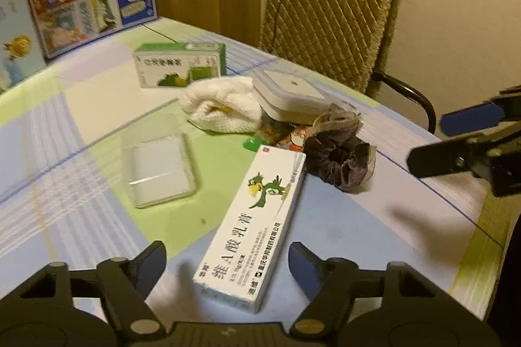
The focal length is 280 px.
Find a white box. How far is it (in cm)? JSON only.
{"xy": [234, 273], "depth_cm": 15.6}
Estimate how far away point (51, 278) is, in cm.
7.8
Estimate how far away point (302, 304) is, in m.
0.17
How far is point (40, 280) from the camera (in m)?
0.07
